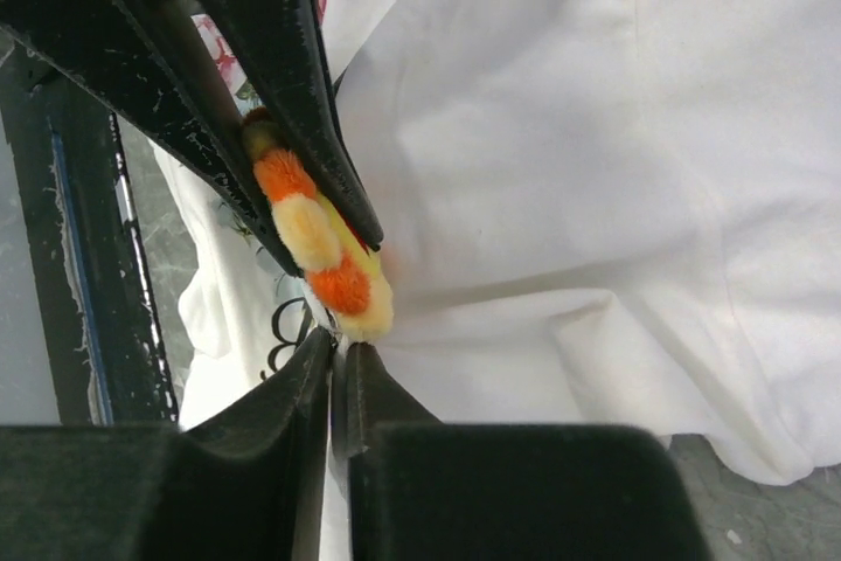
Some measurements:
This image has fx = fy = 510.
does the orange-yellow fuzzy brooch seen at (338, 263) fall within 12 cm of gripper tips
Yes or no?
Yes.

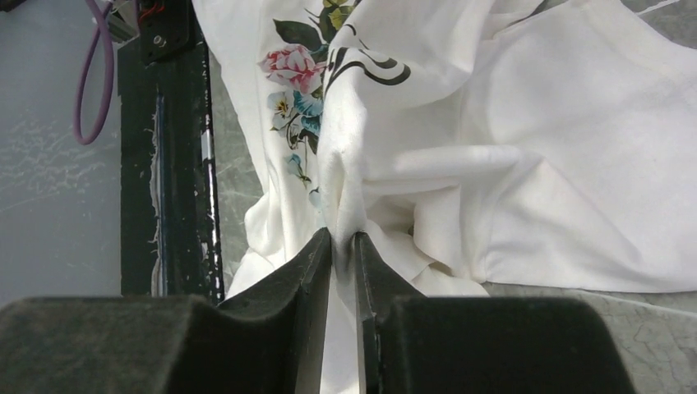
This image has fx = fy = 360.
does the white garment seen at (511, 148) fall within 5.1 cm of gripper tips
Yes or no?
No.

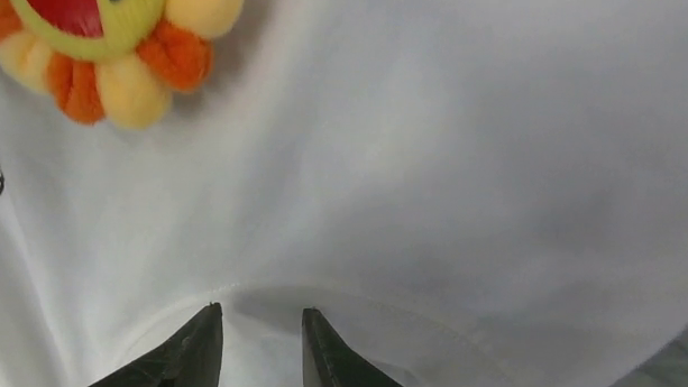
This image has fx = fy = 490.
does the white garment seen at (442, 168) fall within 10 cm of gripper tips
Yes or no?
Yes.

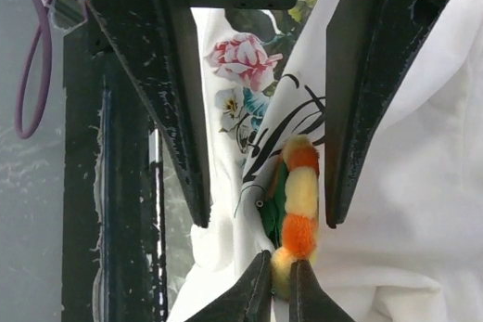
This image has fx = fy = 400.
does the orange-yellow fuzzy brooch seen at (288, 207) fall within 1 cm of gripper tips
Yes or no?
No.

